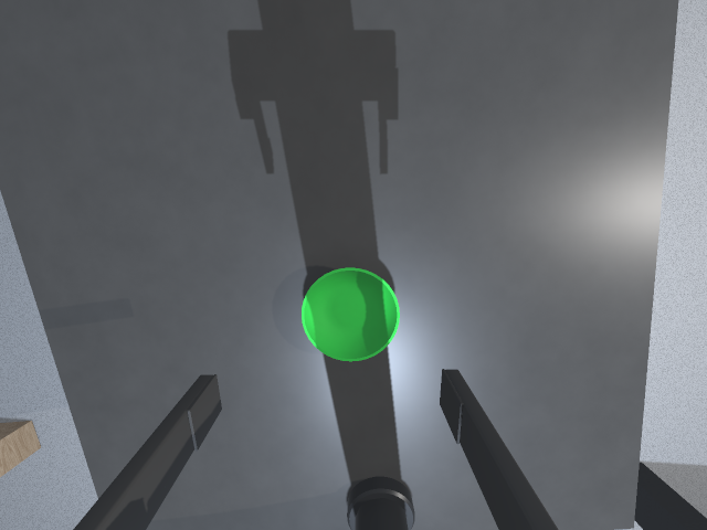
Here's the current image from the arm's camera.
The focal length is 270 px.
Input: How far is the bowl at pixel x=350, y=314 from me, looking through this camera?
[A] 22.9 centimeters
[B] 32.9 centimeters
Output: B
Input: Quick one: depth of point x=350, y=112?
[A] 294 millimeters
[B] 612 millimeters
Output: A
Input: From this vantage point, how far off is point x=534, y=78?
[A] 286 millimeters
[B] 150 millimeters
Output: A
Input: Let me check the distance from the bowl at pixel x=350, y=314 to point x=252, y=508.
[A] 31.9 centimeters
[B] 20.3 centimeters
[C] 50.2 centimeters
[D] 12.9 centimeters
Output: A
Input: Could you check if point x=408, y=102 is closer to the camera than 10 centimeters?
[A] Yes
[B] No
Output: B
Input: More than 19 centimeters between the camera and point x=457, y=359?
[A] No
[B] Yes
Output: B
